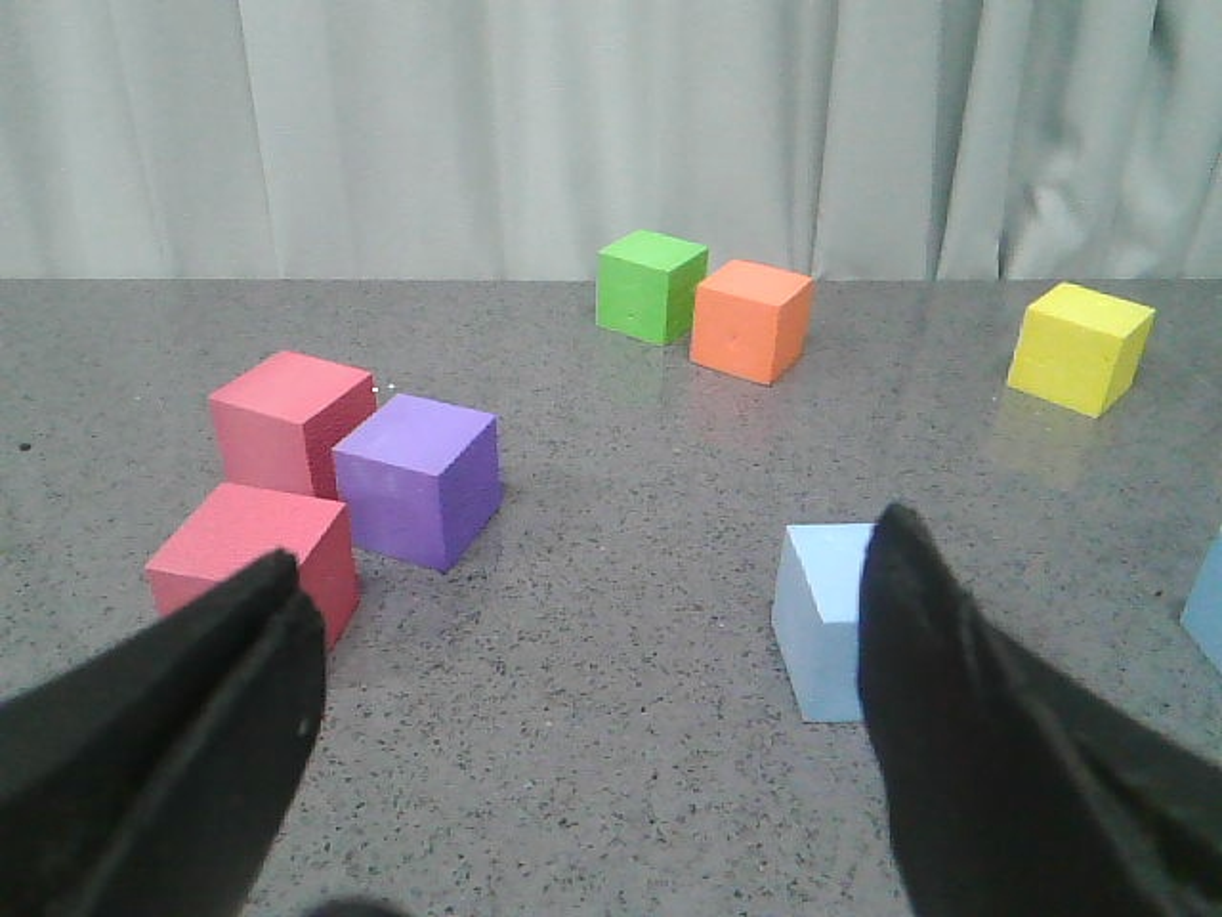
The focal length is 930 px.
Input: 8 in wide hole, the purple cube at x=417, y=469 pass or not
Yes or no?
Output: Yes
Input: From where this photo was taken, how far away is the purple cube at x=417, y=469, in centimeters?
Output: 44.4 cm, roughly.
